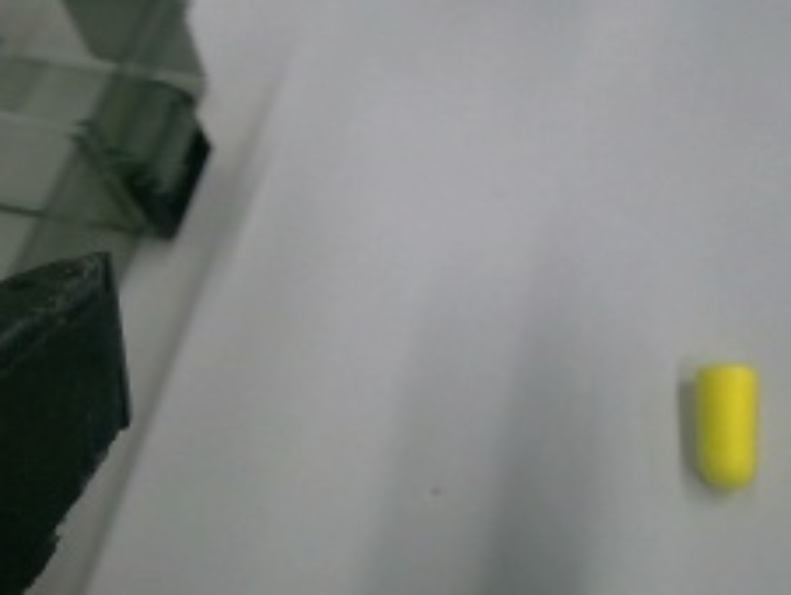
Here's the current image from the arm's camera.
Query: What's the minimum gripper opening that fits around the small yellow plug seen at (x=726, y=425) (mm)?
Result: 13 millimetres
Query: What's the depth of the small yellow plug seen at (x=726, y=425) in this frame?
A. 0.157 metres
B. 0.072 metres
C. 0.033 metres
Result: A
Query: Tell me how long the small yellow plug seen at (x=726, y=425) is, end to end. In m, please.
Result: 0.026 metres
